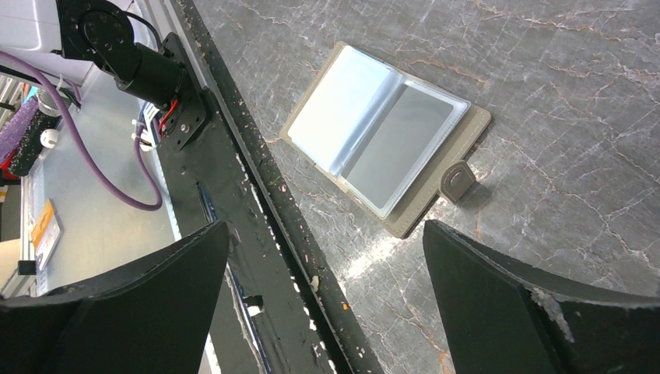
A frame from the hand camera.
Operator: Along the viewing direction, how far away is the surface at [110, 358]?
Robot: 3 inches.
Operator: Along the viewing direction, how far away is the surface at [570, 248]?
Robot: 7 inches.
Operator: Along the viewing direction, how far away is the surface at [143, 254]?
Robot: 17 inches.
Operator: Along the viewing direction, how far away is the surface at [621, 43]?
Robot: 7 inches.
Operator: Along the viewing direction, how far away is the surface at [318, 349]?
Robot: 10 inches.
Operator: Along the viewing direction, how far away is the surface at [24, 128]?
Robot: 28 inches.
